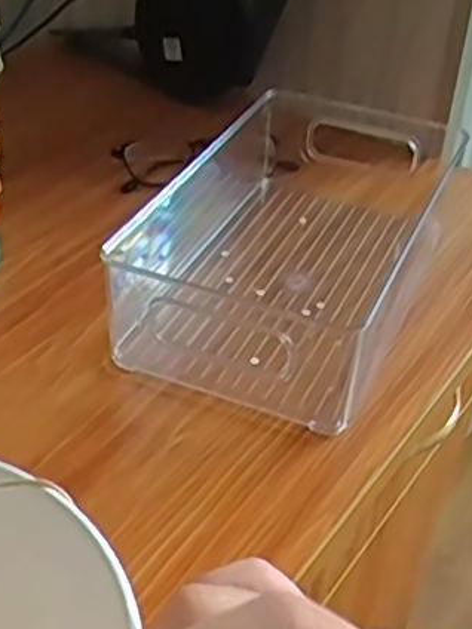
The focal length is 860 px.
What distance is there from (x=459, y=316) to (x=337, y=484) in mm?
169

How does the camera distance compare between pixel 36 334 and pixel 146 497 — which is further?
pixel 36 334

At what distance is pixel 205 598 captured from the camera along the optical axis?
0.628 ft

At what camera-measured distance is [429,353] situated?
0.528 m

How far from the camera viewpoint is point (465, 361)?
545 millimetres

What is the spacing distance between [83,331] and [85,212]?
146mm

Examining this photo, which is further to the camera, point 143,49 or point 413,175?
point 143,49

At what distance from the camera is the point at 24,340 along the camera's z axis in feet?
1.726

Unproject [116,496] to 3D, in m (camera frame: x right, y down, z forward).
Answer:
(-0.061, 0.092, 0.433)

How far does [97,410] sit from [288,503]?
0.124 meters

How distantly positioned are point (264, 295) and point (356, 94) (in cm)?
27.4

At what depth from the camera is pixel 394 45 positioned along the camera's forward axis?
0.720 metres

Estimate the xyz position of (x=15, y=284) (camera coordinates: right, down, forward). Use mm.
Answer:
(-146, -20, 572)

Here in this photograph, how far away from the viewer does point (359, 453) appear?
18.26 inches

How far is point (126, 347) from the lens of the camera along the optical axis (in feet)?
1.662

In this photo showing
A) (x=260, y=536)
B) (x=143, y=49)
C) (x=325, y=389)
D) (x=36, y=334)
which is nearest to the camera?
(x=260, y=536)

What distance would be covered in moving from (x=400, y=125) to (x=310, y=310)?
0.581 feet

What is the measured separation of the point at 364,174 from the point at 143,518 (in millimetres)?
365

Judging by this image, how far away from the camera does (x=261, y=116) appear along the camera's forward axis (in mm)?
661

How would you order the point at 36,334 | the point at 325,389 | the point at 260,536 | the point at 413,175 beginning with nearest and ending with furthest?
1. the point at 260,536
2. the point at 325,389
3. the point at 36,334
4. the point at 413,175

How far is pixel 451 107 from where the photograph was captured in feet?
2.401

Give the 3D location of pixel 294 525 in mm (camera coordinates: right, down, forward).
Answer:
(29, 104, 420)

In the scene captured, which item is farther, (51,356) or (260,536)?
(51,356)
